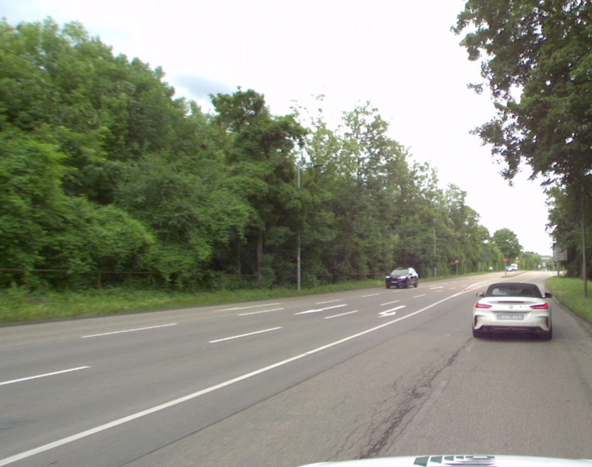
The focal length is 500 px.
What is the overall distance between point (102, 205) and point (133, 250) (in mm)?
5720

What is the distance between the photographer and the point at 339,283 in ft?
124

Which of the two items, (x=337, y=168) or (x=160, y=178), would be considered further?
(x=337, y=168)

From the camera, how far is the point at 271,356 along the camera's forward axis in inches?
369

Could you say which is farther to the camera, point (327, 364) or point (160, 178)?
point (160, 178)

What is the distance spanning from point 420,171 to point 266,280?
36.5 meters

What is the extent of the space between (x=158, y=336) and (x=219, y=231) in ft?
41.1

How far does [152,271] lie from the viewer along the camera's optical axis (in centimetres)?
2311

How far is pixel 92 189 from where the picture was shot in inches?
1011

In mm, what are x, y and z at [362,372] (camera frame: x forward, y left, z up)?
(7450, -1015, -2078)

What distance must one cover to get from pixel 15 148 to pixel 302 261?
18.0 metres

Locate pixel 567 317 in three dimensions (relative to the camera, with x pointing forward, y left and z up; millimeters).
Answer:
(14810, -8945, -2755)

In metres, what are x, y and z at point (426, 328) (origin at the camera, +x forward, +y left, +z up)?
(13.09, -3.54, -2.54)

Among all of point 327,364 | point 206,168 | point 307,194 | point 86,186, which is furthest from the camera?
point 206,168

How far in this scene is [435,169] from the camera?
59480mm

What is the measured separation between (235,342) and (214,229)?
14.0 metres

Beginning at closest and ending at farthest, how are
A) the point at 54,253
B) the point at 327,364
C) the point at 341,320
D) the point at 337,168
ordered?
the point at 327,364 < the point at 341,320 < the point at 54,253 < the point at 337,168

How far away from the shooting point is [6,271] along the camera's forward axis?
717 inches

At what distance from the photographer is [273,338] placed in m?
12.1

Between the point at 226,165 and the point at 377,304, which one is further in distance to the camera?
the point at 226,165

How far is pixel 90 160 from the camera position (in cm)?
2399

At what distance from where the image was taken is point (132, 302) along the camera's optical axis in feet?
68.9

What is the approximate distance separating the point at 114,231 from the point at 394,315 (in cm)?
1058
